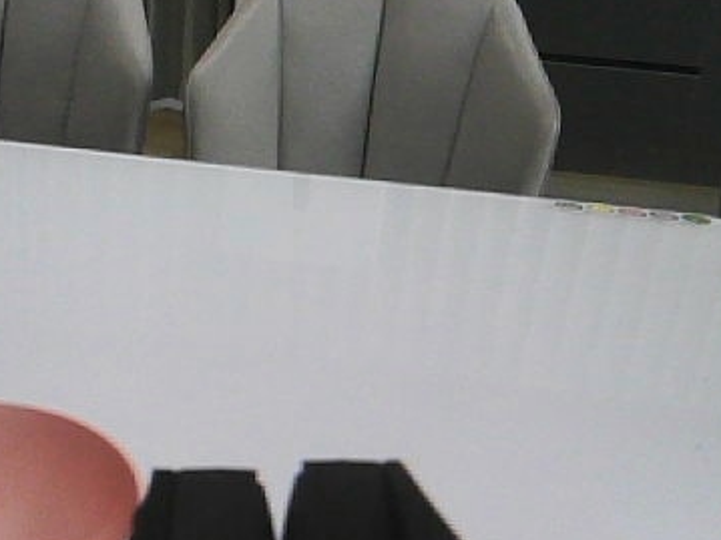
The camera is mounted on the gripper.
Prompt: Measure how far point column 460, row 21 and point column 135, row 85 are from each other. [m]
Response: 0.44

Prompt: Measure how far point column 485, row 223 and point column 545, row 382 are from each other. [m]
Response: 0.28

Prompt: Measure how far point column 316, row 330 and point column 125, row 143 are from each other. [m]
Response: 0.75

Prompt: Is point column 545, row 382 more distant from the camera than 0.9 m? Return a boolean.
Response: false

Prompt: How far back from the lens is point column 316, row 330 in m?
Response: 0.62

